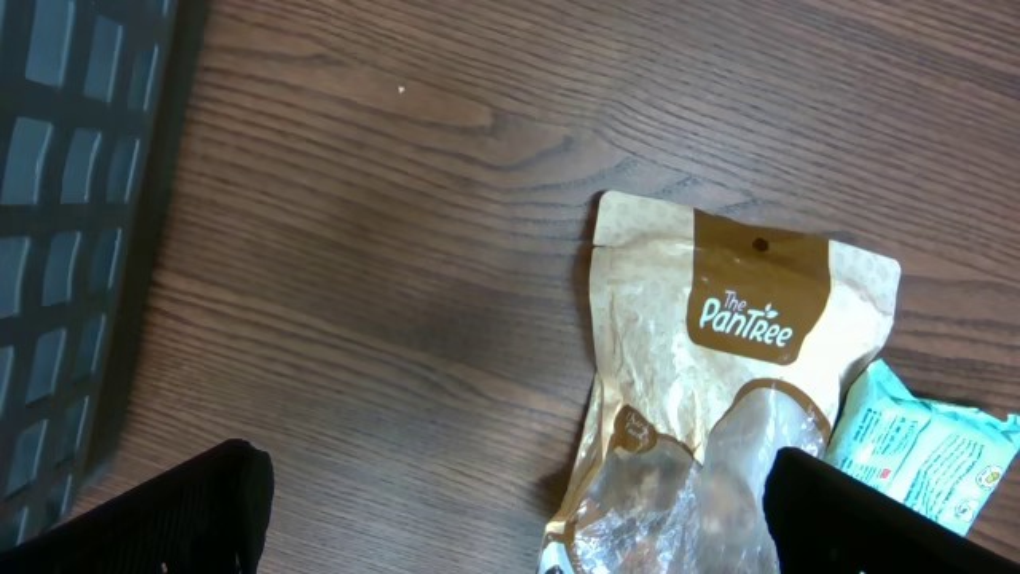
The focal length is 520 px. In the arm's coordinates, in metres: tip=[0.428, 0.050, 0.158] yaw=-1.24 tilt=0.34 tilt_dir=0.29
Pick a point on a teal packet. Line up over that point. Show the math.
Teal packet: at (926, 448)
Where the gripper would land: (506, 318)
Offset right in the picture ≈ 0.197 m
Offset up in the picture ≈ -0.056 m
Picture right, in the arm's axes = (cos(yaw), sin(yaw)) = (cos(-1.24), sin(-1.24)) = (0.325, -0.946)
Picture up, in the arm's axes = (-sin(yaw), cos(yaw)) = (0.946, 0.325)
Move = offset right · picture right + offset up · picture up = 0.197 · (0.325, -0.946) + (-0.056) · (0.946, 0.325) = (0.011, -0.205) m
Target = tip + move = (0.428, 0.050) + (0.011, -0.205) = (0.439, -0.155) m
Length of the move = √(0.011² + (-0.205)²) = 0.205 m
Lined up to begin with (within 0.02 m)? 0.205 ≥ 0.02, so no
